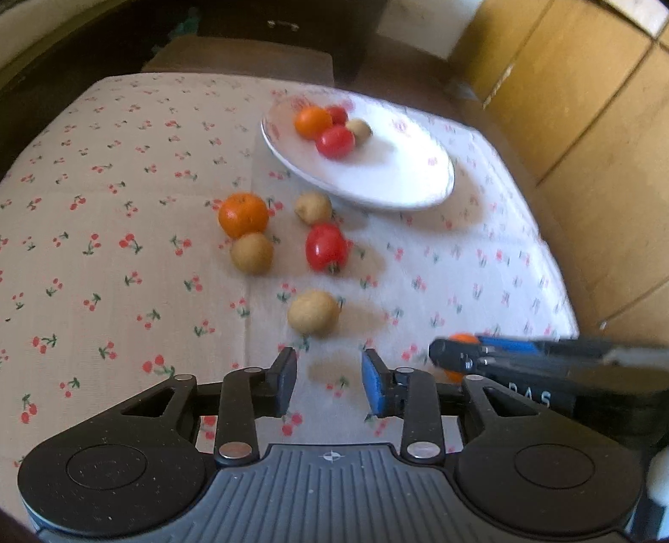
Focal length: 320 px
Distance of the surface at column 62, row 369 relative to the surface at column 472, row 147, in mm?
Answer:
Roughly 511 mm
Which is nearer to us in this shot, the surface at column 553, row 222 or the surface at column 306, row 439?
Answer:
The surface at column 306, row 439
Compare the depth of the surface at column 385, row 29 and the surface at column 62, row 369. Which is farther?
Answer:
The surface at column 385, row 29
